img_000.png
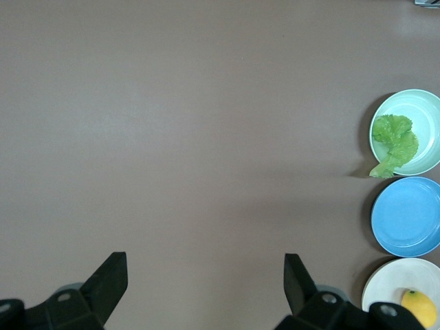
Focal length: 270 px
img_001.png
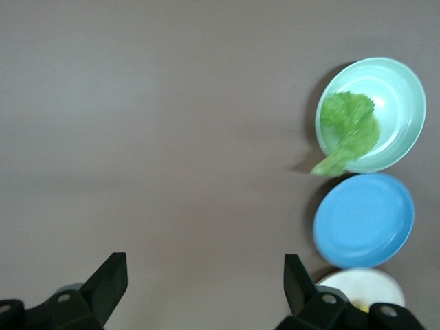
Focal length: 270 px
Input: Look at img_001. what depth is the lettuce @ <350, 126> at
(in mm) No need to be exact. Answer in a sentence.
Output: The lettuce @ <350, 126> sits 476 millimeters from the camera.
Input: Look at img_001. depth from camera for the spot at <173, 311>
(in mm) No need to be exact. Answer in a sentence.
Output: The range from the camera to the spot at <173, 311> is 562 millimeters.
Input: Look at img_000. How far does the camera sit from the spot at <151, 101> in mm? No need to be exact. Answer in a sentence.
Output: The z-distance from the camera to the spot at <151, 101> is 605 millimeters.
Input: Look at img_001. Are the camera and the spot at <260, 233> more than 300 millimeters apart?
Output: yes
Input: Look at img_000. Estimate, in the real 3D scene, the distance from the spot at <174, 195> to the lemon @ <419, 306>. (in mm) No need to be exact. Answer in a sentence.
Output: The distance from the spot at <174, 195> to the lemon @ <419, 306> is 638 millimeters.
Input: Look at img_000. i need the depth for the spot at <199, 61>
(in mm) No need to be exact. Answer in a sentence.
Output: The spot at <199, 61> sits 601 millimeters from the camera.
